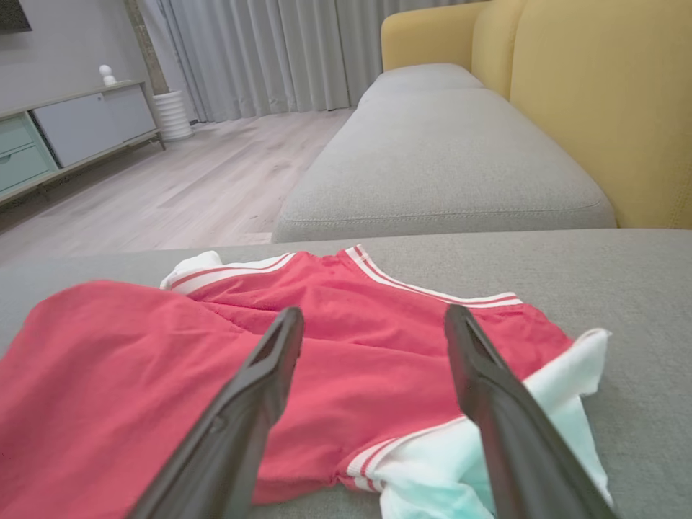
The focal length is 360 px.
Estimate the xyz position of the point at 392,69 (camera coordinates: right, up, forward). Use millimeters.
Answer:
(325, 1315, 2545)

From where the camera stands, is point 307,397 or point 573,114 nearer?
point 307,397

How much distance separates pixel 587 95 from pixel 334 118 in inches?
104.59

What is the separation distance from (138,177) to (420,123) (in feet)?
6.714

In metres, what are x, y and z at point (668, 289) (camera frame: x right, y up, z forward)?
(0.260, -0.023, 0.264)

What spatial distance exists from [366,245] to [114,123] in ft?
8.799

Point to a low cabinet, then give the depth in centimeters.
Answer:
(14,144), 185.0 centimeters

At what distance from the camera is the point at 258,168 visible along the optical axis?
2125 millimetres

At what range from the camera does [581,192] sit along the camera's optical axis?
525 mm

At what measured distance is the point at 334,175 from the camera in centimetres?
67.5

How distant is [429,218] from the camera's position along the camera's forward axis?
540 millimetres

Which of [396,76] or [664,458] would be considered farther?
[396,76]

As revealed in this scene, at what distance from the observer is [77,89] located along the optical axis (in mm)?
2558

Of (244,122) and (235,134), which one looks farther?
(244,122)

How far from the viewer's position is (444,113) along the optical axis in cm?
95.9

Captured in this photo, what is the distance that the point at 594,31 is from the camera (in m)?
0.645

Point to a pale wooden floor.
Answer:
(194, 187)

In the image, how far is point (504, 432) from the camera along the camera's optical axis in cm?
6.5

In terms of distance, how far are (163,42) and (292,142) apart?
188.9 cm
